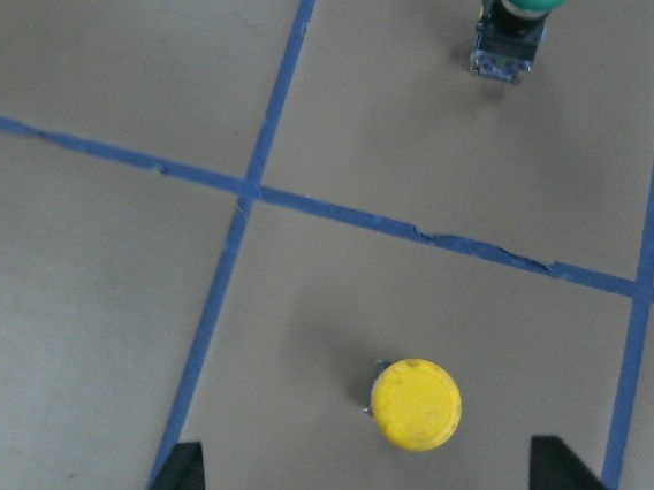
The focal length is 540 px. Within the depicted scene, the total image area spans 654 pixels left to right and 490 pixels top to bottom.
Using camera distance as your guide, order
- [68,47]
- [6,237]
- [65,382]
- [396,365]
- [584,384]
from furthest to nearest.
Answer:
[68,47] → [6,237] → [65,382] → [584,384] → [396,365]

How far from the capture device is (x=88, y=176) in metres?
0.345

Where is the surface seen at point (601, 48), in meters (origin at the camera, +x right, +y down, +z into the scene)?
(0.171, -0.123, 0.337)

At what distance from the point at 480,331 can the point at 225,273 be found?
155 millimetres

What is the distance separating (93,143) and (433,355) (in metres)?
0.253

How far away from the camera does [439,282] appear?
31.5 centimetres

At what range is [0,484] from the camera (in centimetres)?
30.9

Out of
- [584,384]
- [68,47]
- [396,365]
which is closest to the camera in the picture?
[396,365]

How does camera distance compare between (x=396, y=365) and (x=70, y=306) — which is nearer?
(x=396, y=365)

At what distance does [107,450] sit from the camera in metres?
0.309

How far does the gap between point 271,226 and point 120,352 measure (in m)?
0.118

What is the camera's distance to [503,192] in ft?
1.061

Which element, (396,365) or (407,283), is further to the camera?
(407,283)

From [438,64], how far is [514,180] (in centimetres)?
8.8

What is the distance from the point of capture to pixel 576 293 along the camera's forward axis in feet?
1.010

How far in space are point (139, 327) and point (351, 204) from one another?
0.487 feet

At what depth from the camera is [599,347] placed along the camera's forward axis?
0.987 feet

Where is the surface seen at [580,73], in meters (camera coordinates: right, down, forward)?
(0.157, -0.107, 0.335)

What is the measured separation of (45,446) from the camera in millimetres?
312

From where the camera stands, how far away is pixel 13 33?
1.215ft

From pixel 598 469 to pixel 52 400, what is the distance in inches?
12.36

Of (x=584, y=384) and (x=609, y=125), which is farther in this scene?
(x=609, y=125)

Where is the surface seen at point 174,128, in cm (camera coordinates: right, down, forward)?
(-9.9, -7.5, 34.7)
